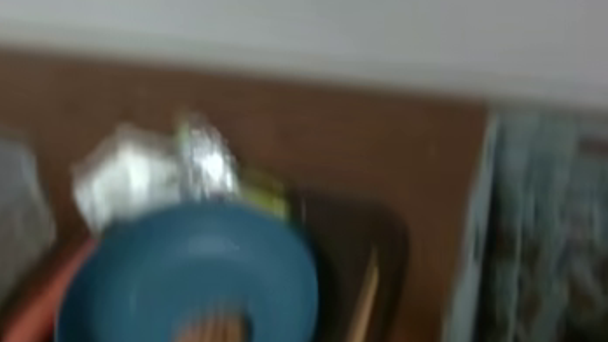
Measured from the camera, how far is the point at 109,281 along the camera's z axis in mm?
473

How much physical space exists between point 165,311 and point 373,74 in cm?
36.7

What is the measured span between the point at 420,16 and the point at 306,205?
238mm

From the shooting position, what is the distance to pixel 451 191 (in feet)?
1.799

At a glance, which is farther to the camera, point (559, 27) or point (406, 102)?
point (406, 102)

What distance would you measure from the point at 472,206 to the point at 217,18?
0.401m

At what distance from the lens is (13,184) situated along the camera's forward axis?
0.466m

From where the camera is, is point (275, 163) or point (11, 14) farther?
point (11, 14)

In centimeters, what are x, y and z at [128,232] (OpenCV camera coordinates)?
(-15.2, 5.4, 48.4)

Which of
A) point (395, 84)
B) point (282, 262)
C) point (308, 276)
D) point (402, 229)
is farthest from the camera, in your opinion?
point (395, 84)

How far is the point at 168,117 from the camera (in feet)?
2.129

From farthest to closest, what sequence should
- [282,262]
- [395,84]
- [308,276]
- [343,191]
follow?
1. [395,84]
2. [343,191]
3. [282,262]
4. [308,276]

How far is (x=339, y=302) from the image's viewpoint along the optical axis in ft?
1.538

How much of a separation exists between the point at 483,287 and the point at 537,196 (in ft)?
0.355

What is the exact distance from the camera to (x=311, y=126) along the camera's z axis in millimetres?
624

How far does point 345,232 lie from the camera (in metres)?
0.516

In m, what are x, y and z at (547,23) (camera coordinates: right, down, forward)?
(0.240, -0.146, 0.572)

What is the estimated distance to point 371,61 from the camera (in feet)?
2.175

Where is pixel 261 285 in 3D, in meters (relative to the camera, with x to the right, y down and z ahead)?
(-0.036, 0.096, 0.478)

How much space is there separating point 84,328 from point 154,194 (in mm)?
150

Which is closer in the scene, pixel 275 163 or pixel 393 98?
pixel 275 163

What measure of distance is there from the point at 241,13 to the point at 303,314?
381 millimetres

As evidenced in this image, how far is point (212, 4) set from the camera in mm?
666
